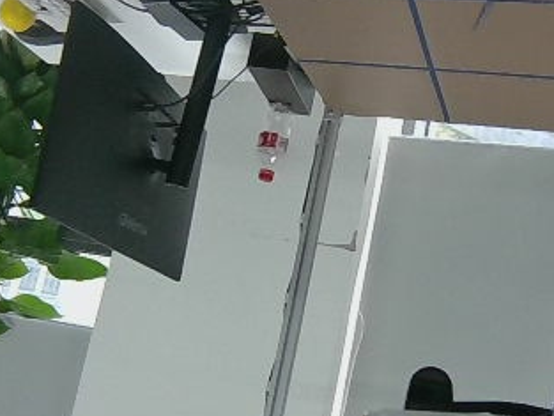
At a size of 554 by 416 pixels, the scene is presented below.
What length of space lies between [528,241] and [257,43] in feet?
4.600

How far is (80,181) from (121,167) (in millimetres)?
115

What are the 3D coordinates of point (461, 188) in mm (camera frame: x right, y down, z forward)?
(609, -65, 2696)

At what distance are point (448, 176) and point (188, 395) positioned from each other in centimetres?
112.1

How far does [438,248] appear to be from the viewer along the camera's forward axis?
266.3cm

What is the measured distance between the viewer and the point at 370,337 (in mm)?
2654

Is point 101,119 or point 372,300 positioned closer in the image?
point 101,119

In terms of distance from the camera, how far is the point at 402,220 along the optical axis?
2729mm

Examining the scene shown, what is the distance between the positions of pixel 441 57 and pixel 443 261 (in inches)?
56.39

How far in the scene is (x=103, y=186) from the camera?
4.242ft

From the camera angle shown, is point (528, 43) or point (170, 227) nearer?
point (528, 43)

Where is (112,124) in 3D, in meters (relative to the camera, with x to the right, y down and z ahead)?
(-0.256, -0.129, 1.313)

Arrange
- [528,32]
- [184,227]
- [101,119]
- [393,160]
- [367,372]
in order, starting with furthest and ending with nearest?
[393,160], [367,372], [184,227], [101,119], [528,32]

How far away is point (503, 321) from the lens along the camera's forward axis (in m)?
2.535

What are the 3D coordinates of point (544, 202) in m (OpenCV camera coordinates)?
(0.857, -0.018, 2.595)

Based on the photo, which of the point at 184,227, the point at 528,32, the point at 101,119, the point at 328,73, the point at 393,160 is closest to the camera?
the point at 528,32

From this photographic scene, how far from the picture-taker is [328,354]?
8.580 ft

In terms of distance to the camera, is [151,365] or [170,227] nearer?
[170,227]

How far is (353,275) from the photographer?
2.663m

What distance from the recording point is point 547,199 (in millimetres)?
2595

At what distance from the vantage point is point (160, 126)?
145.1 cm

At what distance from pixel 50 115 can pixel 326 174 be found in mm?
579

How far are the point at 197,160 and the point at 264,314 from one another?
4.203ft
